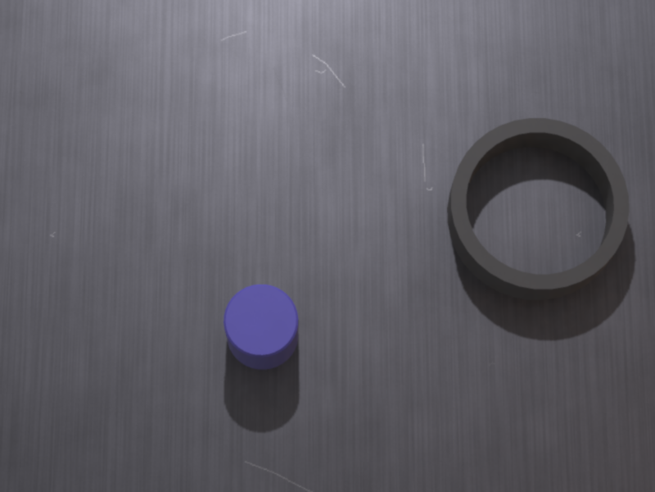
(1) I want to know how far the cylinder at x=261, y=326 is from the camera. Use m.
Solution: Maybe 0.806 m.
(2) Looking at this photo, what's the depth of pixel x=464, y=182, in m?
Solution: It's 0.837 m away.
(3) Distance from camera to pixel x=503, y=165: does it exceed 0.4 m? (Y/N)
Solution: Y.
